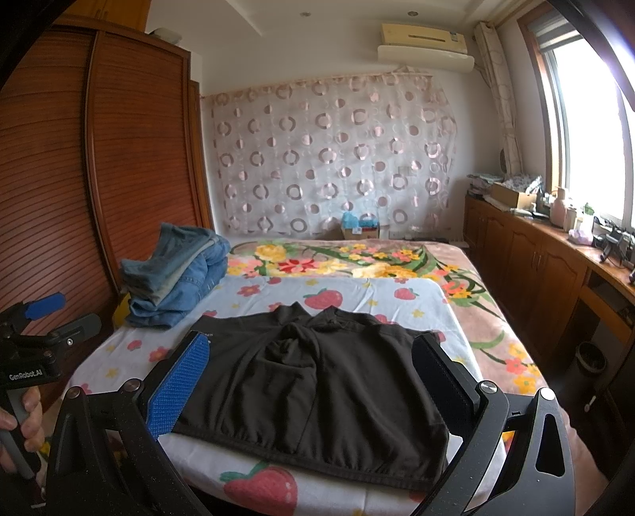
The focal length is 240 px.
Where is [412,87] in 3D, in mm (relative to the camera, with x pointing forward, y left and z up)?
(1558, -871, 1504)

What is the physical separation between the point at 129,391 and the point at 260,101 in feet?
7.75

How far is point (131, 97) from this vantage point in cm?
69.3

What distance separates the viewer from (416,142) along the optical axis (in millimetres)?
1753

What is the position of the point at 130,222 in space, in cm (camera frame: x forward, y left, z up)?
(84.6, 78.7, 18.1)

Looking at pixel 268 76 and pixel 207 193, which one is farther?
pixel 207 193

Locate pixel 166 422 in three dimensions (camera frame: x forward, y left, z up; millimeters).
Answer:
(62, 51, -56)

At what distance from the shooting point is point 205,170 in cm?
215.3

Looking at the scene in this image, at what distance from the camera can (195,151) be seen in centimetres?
124.5

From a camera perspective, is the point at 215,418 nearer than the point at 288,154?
Yes

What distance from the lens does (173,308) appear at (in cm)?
41.4

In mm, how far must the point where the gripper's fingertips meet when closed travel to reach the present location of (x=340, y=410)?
173

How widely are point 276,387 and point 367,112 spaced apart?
211.1 cm

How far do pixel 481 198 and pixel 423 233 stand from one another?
0.64m

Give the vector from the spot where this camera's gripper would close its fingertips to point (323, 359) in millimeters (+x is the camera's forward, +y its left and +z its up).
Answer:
(188, -16, -94)

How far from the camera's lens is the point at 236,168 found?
2120 mm

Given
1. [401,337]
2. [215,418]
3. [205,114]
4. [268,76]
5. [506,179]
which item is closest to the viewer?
[215,418]

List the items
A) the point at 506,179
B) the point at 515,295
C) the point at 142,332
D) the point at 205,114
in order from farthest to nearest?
the point at 205,114, the point at 506,179, the point at 515,295, the point at 142,332

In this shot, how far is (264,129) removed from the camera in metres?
1.93

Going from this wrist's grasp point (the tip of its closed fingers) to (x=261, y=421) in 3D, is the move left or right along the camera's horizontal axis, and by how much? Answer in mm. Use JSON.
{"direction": "left", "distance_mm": 57}

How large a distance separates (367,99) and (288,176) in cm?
99.9

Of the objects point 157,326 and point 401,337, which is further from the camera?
point 157,326

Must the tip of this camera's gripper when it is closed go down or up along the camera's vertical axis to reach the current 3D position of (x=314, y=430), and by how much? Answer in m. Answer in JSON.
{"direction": "down", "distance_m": 0.145}

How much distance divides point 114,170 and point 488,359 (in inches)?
59.57

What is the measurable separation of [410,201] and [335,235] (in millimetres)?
760

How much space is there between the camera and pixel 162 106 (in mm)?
913

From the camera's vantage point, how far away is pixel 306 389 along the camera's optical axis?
271 mm
